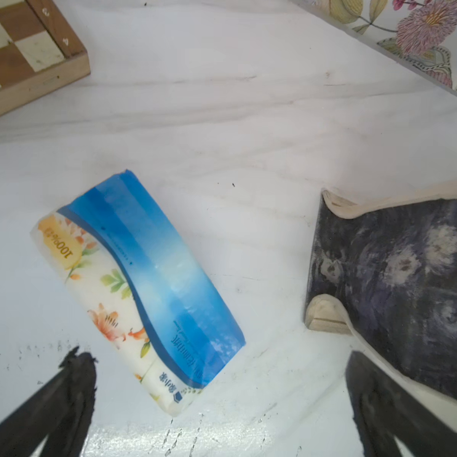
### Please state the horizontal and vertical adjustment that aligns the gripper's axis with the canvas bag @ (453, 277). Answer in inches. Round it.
In the tool frame, pointing the fingers straight at the canvas bag @ (453, 277) calls for a shift of 7 inches right and 1 inch down.

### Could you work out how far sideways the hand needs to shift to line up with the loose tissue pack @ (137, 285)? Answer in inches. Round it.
The TCP must translate sideways to align with the loose tissue pack @ (137, 285), by 2 inches left.

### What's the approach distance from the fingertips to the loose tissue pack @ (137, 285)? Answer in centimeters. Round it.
The forward offset of the loose tissue pack @ (137, 285) from the gripper's fingertips along the gripper's axis is 6 centimeters.

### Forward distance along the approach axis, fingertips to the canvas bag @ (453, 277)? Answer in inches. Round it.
The canvas bag @ (453, 277) lies ahead of the gripper tips, along the gripper axis, by 3 inches.

